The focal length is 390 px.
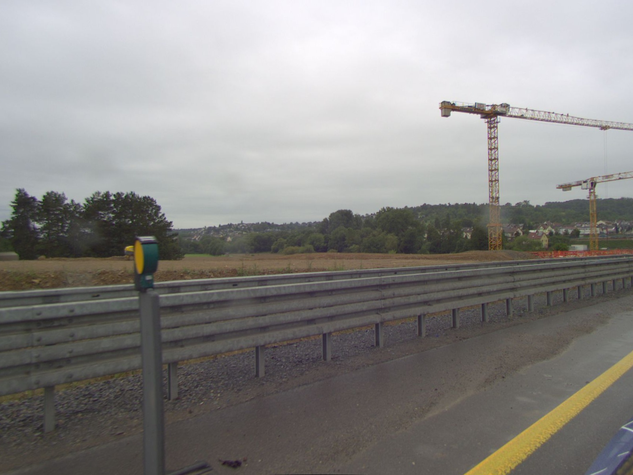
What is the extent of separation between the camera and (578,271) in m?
10.00

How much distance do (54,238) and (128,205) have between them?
13.5 metres

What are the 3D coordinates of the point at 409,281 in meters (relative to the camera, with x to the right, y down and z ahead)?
(1.43, 0.64, 6.02)

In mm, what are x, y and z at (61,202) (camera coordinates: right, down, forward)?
(-46876, -6231, 72477)

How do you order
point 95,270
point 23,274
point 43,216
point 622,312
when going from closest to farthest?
1. point 622,312
2. point 23,274
3. point 95,270
4. point 43,216

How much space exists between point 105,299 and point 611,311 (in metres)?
11.5

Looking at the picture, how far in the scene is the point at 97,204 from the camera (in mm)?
74156

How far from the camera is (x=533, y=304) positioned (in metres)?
8.88

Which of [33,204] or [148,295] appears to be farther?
[33,204]

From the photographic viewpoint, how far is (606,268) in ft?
37.2

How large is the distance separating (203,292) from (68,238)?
72.1 m

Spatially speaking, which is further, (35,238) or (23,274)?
(35,238)

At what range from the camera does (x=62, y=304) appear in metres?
9.26

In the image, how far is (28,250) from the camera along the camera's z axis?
6971 centimetres

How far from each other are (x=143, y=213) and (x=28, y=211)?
2129 cm

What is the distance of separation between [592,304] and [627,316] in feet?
5.89

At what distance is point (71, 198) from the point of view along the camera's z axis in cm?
7203

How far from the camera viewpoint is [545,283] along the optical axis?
8.97 meters

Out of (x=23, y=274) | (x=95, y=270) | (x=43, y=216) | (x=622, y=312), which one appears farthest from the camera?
(x=43, y=216)

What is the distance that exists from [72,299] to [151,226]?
232 feet

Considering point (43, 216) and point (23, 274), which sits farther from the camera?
point (43, 216)

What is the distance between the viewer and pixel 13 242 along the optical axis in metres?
70.8

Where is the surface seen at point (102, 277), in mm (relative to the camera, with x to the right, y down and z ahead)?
(-5566, 998, 10284)
